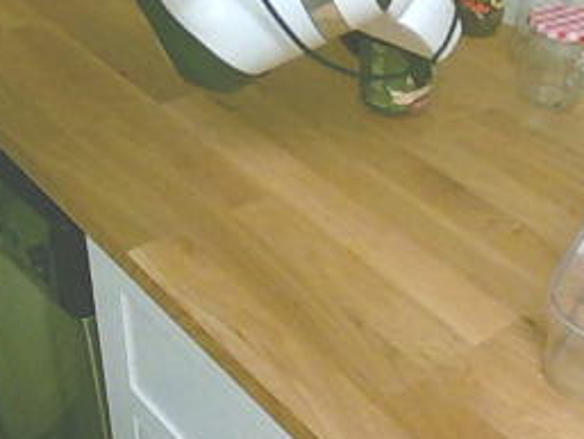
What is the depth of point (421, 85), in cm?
87.8
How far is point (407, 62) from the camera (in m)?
0.841
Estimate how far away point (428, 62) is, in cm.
86.1
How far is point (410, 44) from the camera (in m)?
0.775
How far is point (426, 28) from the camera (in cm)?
72.9
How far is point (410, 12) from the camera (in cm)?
72.1
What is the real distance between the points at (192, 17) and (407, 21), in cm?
18.5
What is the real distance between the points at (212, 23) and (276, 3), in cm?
5.3
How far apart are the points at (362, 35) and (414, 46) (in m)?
0.132
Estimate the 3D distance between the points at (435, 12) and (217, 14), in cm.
19.9
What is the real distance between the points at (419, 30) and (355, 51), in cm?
18.1
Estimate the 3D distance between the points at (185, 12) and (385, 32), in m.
0.218
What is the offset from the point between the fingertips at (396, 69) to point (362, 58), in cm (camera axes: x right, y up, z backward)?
-3.5, 1.1, 0.2
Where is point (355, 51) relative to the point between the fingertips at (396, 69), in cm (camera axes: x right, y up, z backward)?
-4.1, 1.6, 1.4
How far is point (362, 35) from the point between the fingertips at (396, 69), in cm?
5.0
